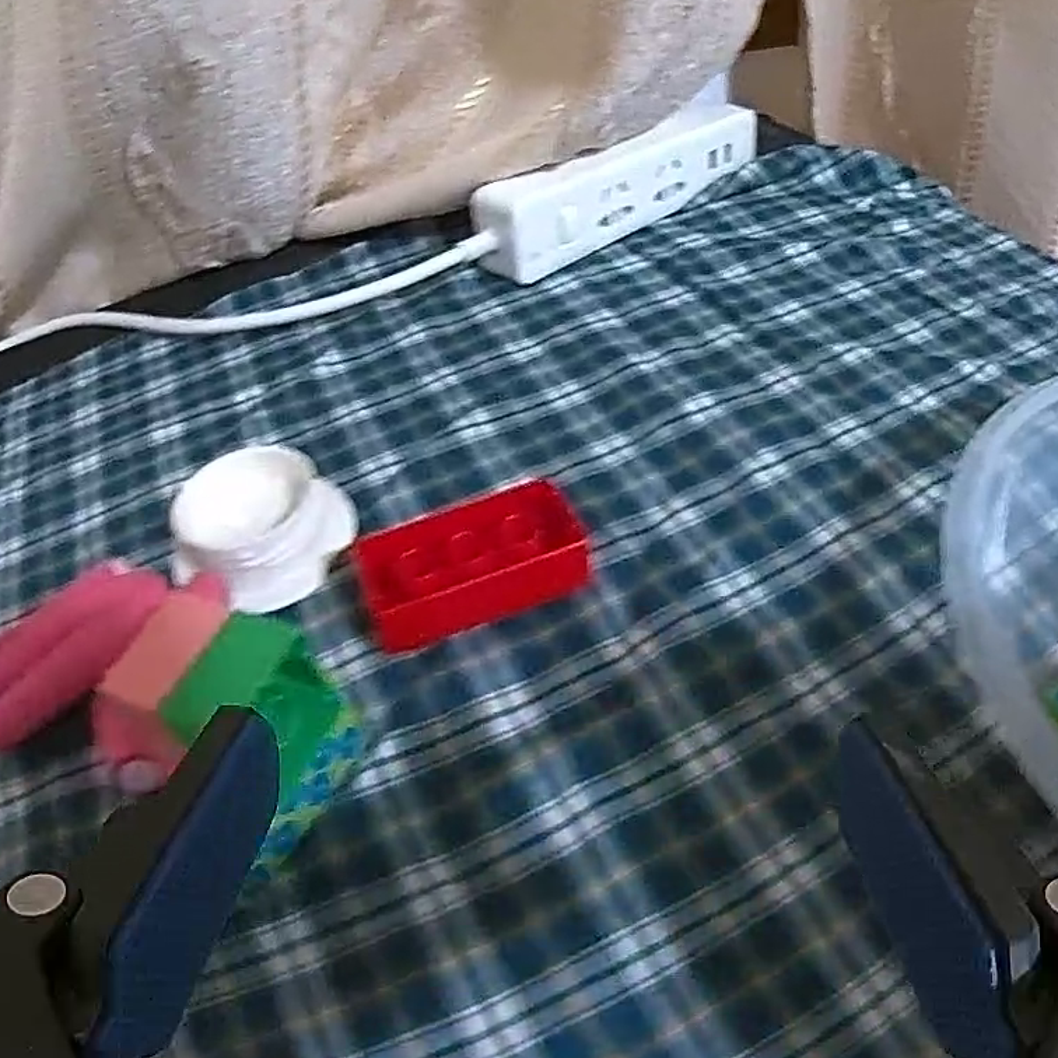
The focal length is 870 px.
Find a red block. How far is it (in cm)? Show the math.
Location: (473, 563)
Opposite edges: (362, 601), (582, 526)
Size in pixels = sqrt((582 - 362)^2 + (601 - 526)^2) = 232 px
Physical size: about 6.6 cm
Depth = focal length * physical size / size in pixels = 870 * 6.6 / 232 = 24.8 cm
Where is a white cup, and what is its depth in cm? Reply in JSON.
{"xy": [255, 518], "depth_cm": 26.4}
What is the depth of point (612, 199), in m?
0.41
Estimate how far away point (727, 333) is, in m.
0.35
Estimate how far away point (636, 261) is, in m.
0.41
